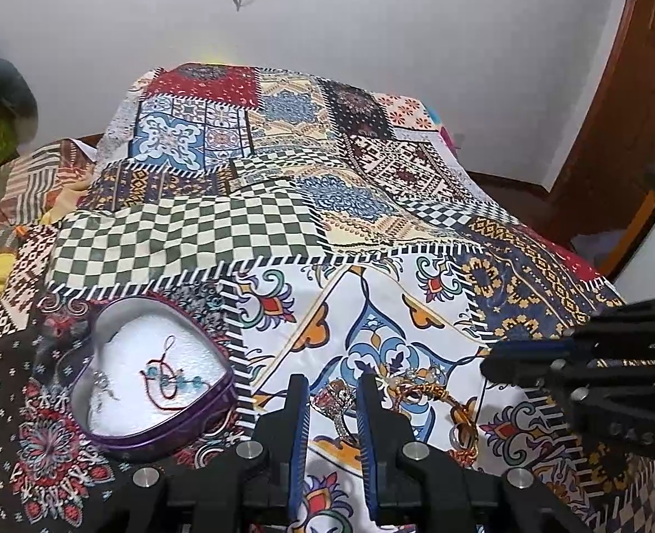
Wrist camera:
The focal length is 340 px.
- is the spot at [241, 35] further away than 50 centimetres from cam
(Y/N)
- Y
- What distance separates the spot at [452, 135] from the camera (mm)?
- 1660 millimetres
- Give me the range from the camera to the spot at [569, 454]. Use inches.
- 6.1 inches
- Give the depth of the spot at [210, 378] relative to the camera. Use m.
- 0.176 metres
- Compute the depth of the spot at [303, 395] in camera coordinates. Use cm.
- 10.3 centimetres
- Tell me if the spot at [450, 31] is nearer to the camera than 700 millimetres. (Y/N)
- N
